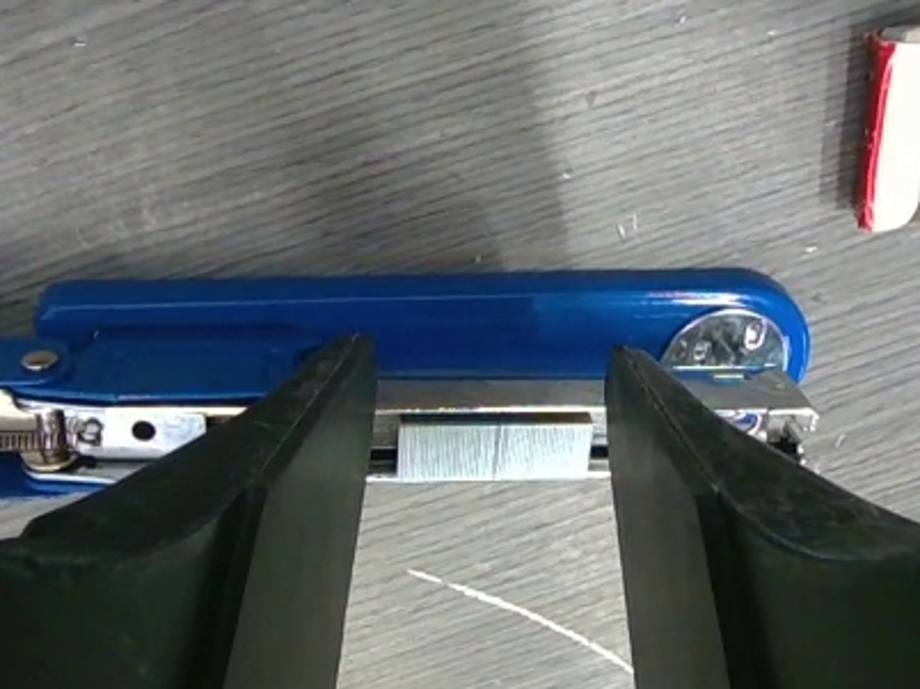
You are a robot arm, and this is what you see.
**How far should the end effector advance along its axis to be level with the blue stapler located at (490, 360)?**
0.006 m

